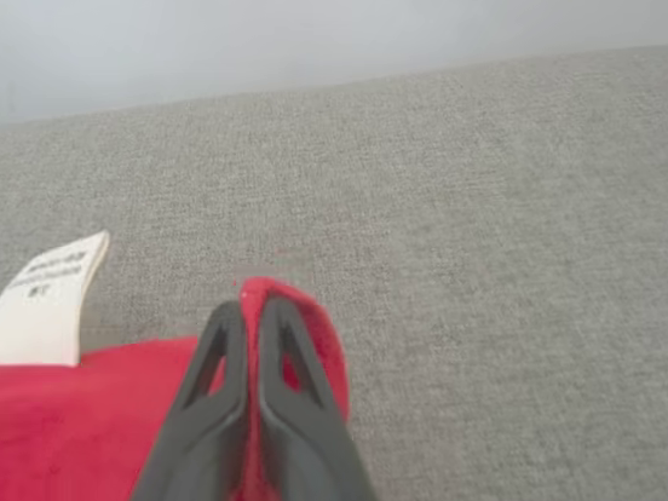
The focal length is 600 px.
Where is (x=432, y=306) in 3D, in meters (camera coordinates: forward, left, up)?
(0.178, -0.029, -0.017)

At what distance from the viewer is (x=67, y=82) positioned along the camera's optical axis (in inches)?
16.05

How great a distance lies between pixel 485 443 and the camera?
145 mm

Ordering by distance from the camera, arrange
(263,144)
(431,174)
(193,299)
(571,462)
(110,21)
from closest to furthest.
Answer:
(571,462), (193,299), (431,174), (263,144), (110,21)

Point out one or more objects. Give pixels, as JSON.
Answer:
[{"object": "label", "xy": [40, 297]}]

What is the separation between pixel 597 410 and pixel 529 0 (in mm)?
330

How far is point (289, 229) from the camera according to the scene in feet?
0.687

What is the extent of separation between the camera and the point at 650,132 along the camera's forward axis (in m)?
0.240

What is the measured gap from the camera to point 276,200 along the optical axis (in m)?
0.223

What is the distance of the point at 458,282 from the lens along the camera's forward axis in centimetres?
18.4

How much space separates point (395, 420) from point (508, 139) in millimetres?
135

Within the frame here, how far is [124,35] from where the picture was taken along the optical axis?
393 millimetres

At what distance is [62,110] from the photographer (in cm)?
42.0

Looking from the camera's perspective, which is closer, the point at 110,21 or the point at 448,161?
the point at 448,161

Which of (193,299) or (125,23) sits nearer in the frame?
(193,299)

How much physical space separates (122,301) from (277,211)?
0.212 feet

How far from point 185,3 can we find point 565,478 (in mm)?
356

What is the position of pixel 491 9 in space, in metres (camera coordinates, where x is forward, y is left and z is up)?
(0.408, -0.101, 0.156)
